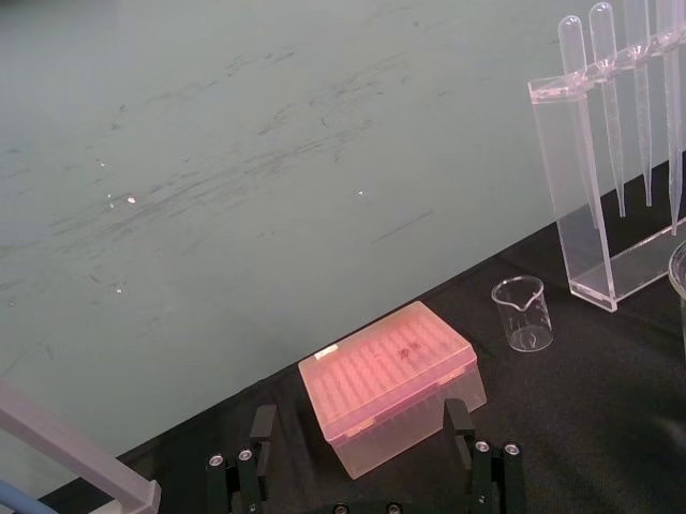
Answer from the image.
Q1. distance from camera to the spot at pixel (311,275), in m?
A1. 0.689 metres.

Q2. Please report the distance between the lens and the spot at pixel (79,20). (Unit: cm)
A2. 50.2 centimetres.

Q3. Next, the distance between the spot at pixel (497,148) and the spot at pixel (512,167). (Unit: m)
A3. 0.048 metres.

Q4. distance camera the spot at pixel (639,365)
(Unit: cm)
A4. 27.7 centimetres.

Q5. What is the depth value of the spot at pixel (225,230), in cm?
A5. 62.4 centimetres.

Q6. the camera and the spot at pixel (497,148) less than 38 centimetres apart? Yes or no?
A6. No.

